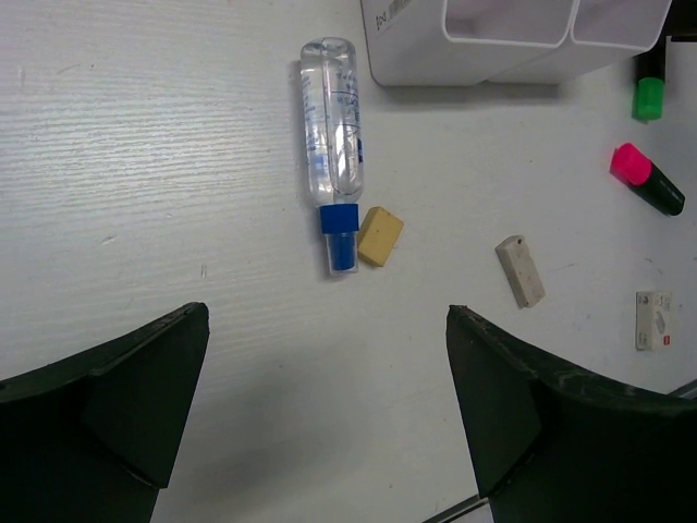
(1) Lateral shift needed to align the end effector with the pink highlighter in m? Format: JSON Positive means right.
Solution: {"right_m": 0.262}
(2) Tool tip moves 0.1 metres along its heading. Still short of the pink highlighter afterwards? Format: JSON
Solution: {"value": true}
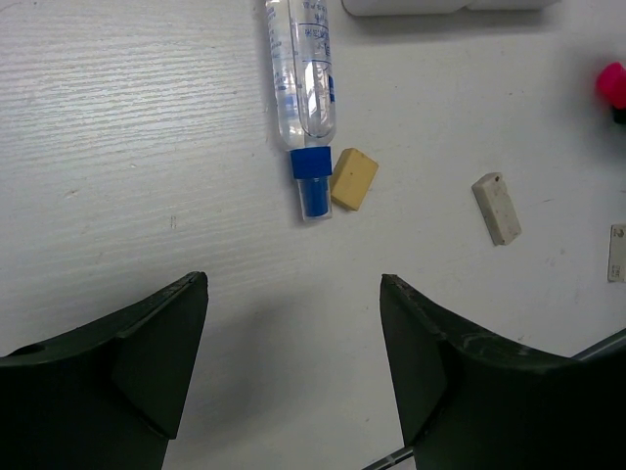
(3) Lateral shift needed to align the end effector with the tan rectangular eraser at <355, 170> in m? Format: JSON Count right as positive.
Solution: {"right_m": 0.035}
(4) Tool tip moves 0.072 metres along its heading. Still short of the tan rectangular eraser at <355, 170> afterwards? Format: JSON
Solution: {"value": true}
